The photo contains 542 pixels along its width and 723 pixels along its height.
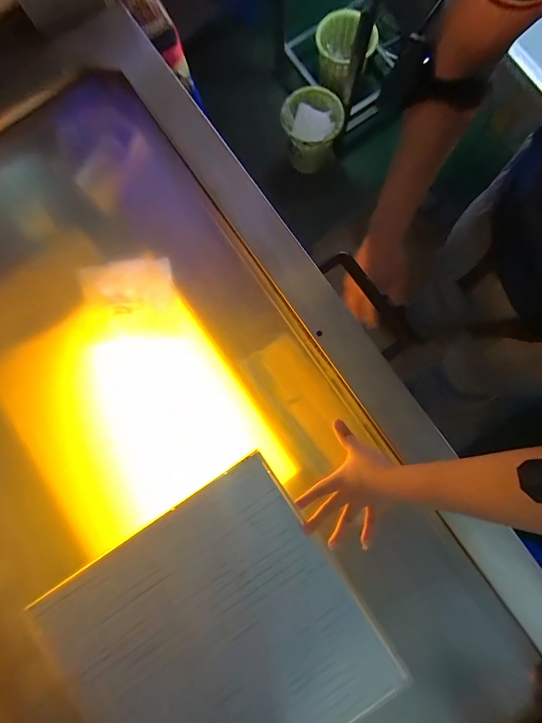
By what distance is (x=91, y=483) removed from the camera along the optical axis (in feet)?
2.188

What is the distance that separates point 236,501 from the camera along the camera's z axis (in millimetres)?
505

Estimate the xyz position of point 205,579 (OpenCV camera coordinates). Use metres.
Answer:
(-0.102, 0.338, 0.497)

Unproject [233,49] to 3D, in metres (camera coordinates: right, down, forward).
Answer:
(-0.162, -1.339, 1.372)

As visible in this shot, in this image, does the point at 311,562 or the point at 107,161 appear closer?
the point at 311,562

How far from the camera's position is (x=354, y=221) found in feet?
4.173

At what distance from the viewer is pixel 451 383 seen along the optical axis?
916 mm

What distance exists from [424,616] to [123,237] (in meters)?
1.002

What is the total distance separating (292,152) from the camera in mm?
1441

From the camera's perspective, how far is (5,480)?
0.603 metres

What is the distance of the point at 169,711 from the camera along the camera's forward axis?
47.2 cm

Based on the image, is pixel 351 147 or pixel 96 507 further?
pixel 351 147

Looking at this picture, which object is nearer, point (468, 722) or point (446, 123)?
point (446, 123)

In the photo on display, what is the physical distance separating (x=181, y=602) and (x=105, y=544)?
230 millimetres

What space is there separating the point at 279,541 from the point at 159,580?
0.640 ft

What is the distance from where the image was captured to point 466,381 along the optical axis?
2.714ft

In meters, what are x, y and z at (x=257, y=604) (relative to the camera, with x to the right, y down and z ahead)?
(-0.021, 0.373, 0.492)

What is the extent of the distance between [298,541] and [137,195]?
0.765 metres

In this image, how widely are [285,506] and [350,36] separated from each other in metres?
1.894

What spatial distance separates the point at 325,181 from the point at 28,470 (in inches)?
65.49

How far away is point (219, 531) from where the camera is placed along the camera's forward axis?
0.501m

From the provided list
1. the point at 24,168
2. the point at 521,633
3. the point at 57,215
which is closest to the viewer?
the point at 521,633

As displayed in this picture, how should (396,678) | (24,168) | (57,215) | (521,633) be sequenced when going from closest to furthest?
(396,678) < (521,633) < (24,168) < (57,215)
